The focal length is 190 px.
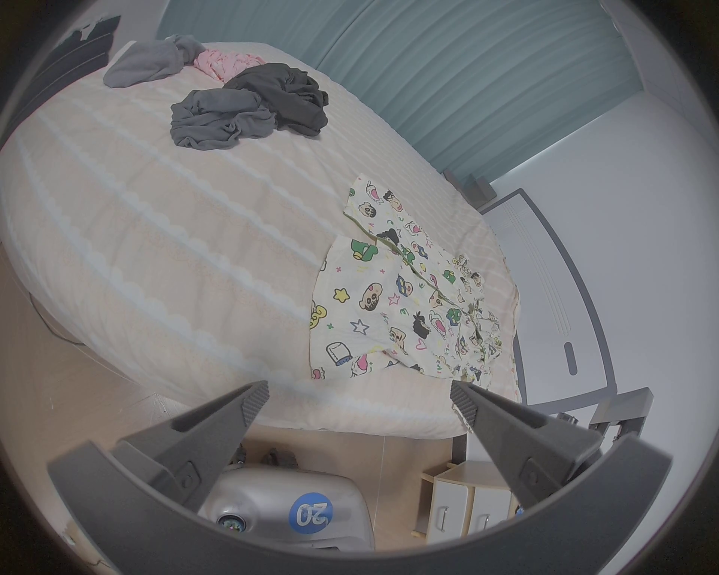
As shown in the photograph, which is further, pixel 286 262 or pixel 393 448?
pixel 393 448

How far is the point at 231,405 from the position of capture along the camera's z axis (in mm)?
64

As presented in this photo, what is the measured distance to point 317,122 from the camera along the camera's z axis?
0.35m

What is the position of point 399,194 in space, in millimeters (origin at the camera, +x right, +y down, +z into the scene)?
(123, -283, 545)

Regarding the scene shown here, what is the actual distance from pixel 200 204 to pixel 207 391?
0.685 ft

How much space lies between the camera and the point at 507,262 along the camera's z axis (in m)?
1.05

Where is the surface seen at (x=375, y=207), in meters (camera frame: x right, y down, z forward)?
(0.036, -0.171, 0.393)

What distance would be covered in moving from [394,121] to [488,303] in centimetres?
146.4

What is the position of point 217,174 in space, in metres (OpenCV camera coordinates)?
(-0.198, -0.159, 0.210)

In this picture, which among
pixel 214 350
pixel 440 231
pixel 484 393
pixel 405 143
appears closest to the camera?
pixel 484 393

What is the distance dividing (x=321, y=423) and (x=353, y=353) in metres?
0.10

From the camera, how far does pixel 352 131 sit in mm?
555

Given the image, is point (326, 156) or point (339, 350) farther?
point (326, 156)

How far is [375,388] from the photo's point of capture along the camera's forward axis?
0.24 m

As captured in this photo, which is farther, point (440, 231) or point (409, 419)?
point (440, 231)

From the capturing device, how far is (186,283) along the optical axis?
152 millimetres

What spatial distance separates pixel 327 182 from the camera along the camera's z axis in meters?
0.35

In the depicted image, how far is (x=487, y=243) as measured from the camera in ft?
2.66

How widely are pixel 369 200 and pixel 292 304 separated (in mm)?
290

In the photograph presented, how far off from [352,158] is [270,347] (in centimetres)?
49.8

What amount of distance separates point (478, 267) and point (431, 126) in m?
1.26

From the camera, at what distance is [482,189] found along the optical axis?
4.481 feet

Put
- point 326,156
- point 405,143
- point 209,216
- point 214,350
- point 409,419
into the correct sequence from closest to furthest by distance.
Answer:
point 214,350
point 209,216
point 409,419
point 326,156
point 405,143
